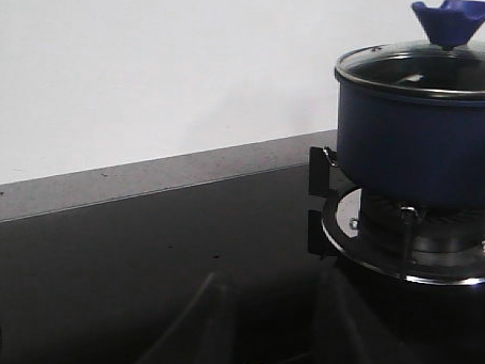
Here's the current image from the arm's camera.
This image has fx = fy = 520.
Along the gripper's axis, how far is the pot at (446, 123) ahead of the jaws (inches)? 9.1
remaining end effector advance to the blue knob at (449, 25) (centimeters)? 28.6
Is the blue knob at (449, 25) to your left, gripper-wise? no
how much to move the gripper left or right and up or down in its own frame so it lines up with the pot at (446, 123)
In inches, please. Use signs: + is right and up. [4.5, -1.0]
